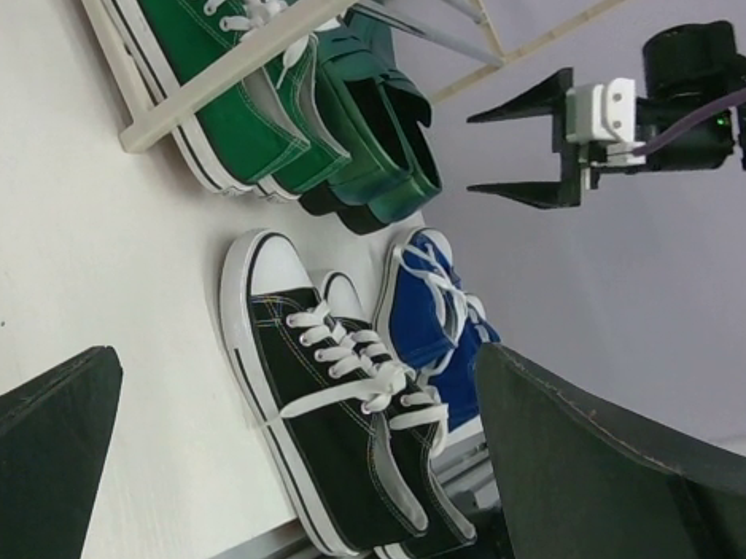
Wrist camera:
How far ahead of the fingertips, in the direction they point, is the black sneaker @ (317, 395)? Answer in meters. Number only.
0.141

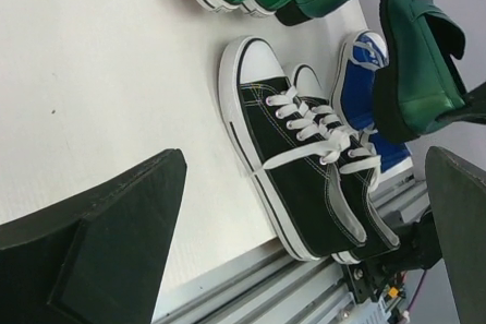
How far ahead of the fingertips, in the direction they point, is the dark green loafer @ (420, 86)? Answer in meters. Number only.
0.243

